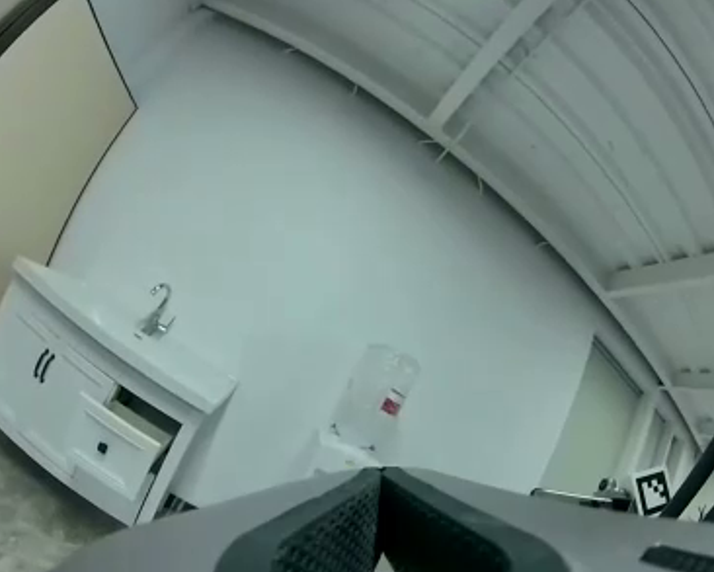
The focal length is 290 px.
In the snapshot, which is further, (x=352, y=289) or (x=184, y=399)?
(x=352, y=289)

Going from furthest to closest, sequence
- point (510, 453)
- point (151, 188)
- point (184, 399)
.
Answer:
point (510, 453), point (151, 188), point (184, 399)

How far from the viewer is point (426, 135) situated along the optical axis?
2012 millimetres

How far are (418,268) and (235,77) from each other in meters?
1.752

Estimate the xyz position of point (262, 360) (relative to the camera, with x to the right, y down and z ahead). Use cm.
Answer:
(-49.4, 37.6, 146.0)

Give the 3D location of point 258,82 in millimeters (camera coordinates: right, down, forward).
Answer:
(-655, -1353, 1761)

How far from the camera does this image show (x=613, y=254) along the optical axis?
6.251 feet

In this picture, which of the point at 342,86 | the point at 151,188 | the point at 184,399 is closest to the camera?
the point at 184,399

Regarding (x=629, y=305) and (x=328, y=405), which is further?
(x=629, y=305)

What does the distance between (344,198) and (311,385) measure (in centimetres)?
109.3

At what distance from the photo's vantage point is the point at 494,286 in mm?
1920

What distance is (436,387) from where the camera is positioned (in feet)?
5.474

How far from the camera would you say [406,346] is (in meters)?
1.671

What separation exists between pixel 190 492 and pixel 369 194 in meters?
1.977

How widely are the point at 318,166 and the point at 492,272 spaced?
1335 mm

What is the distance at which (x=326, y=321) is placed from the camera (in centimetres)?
158.3

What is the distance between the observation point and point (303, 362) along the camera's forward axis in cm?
150.9

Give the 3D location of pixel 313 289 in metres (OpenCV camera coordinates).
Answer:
(-0.239, 0.019, 1.598)

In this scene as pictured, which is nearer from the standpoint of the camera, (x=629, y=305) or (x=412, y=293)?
(x=412, y=293)

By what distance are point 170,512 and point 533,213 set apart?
115.31 inches

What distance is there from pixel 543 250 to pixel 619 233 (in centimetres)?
60.4

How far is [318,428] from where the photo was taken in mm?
1456

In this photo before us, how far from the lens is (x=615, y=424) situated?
227.3 centimetres
